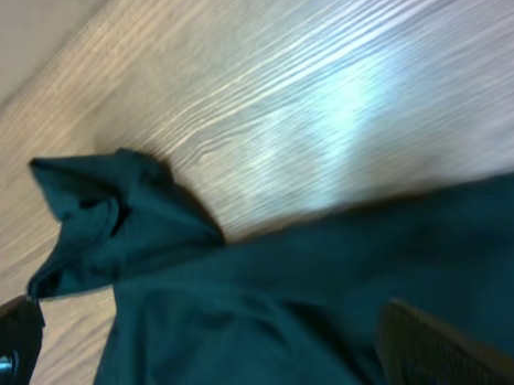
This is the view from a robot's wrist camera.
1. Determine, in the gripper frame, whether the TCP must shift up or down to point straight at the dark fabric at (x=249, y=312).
down
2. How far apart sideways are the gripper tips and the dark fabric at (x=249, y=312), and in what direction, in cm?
right by 3.2
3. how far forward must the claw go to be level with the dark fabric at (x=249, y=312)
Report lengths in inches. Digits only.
5.7
